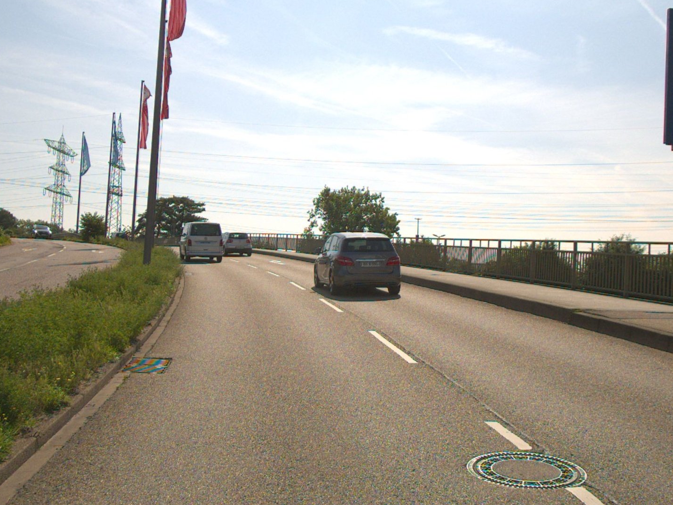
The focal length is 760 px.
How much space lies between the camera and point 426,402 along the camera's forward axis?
715 centimetres

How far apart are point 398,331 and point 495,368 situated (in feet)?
11.4

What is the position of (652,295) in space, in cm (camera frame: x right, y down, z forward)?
(669, 88, 1638)

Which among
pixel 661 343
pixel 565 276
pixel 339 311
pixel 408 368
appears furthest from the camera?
pixel 565 276

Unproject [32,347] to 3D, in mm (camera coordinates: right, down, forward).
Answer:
(-2852, 851, 7041)

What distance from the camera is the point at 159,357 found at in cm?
974

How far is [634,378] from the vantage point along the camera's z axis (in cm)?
853

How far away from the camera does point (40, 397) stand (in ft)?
19.7

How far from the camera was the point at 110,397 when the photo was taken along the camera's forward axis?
24.1ft

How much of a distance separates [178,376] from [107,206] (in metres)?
61.8

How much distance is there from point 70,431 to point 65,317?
3186 millimetres

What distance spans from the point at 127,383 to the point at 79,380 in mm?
971

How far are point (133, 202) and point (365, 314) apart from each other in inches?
1599

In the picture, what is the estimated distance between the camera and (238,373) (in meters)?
8.63

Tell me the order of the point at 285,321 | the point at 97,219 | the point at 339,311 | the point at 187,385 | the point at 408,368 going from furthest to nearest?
the point at 97,219 → the point at 339,311 → the point at 285,321 → the point at 408,368 → the point at 187,385

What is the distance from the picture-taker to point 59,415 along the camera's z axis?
6150mm

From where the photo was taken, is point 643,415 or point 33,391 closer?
point 33,391

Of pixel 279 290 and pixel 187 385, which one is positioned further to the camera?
pixel 279 290

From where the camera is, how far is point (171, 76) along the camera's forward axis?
3686 cm

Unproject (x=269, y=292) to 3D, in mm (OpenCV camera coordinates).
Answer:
(-1818, 1019, 20376)

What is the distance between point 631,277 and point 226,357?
436 inches

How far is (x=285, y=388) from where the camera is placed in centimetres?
778

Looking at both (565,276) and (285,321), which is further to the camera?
(565,276)
